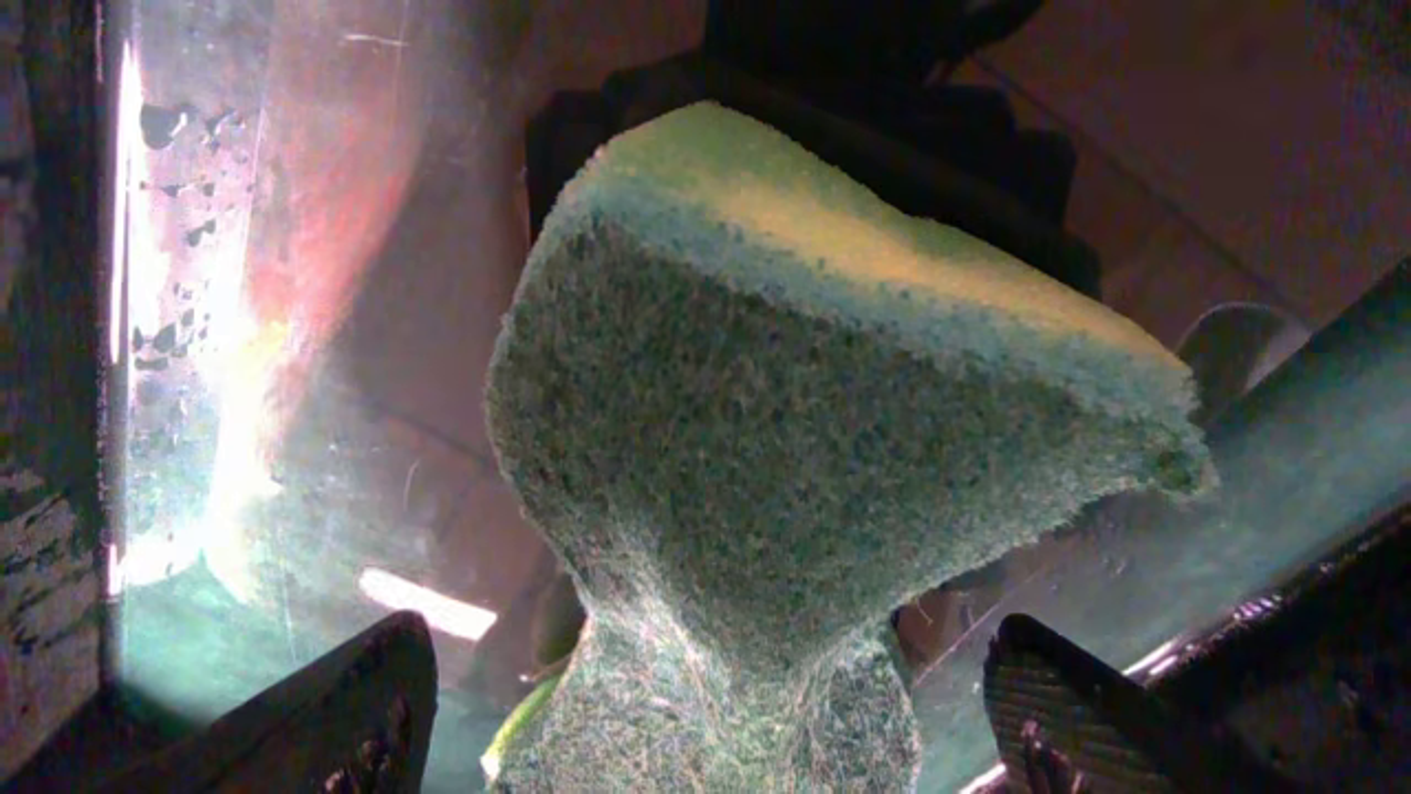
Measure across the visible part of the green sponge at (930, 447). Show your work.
Actual span ≈ 7.0 cm
Opposite edges: (497, 447), (1202, 447)
Span in pixels = 1202 − 497 = 705 px
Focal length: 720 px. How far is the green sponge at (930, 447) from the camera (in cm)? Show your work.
Depth = focal length × actual span / span in pixels = 720 × 7.0 / 705 = 7.1 cm
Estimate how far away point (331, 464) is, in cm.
11.0
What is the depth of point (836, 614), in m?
0.079
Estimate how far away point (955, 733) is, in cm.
13.4
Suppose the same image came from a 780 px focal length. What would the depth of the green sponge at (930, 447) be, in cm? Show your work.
Depth = focal length × actual span / span in pixels = 780 × 7.0 / 705 = 7.7 cm
